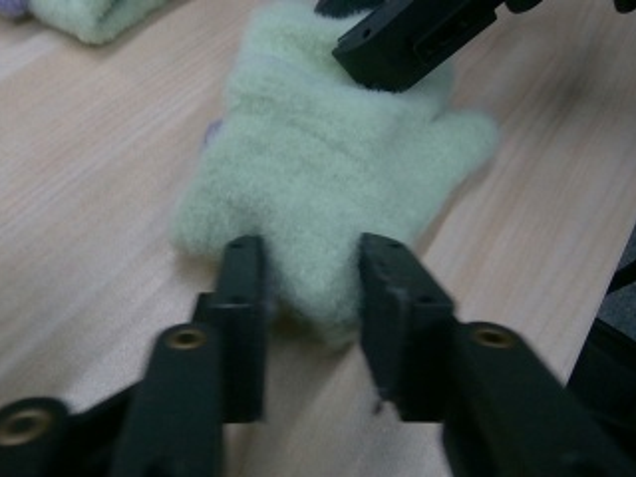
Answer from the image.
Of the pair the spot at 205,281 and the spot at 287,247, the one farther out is the spot at 205,281.
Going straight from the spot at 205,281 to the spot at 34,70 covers 4 in.
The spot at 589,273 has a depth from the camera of 5 in.
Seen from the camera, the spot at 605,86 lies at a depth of 7 in.
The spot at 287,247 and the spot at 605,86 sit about 6 in from each other.
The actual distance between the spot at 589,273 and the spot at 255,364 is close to 4 in.
